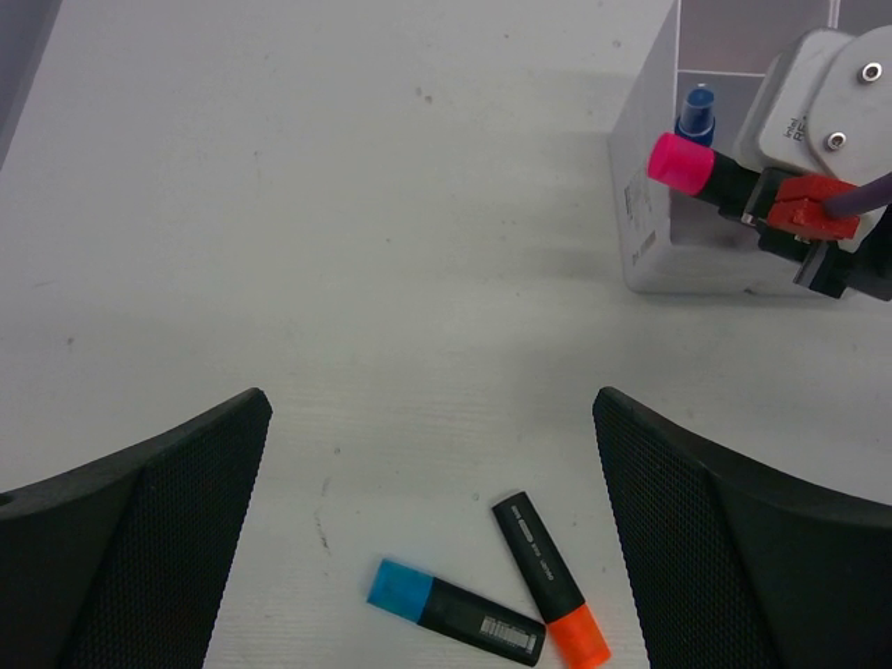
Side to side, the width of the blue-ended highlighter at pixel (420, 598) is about 2.5 centimetres.
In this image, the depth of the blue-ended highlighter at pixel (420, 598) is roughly 30.9 centimetres.
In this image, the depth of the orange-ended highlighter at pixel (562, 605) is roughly 31.4 centimetres.
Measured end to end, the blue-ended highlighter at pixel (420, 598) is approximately 10.3 centimetres.
